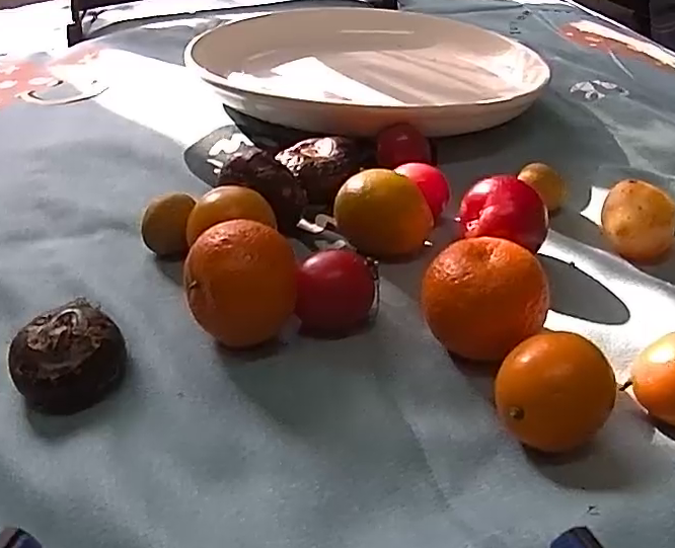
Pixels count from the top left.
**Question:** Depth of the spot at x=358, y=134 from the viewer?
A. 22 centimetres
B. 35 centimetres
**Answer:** B

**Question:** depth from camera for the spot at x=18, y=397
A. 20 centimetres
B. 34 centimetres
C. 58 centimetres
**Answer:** A

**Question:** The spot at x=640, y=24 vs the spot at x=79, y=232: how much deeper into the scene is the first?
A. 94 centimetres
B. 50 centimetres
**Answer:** A

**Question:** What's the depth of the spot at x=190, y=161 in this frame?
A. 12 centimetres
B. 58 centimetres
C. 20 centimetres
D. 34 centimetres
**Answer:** D

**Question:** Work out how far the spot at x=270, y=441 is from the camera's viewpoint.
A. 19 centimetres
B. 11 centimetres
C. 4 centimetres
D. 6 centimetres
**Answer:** A

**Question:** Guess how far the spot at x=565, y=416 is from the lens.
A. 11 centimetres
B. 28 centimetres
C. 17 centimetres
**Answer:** C

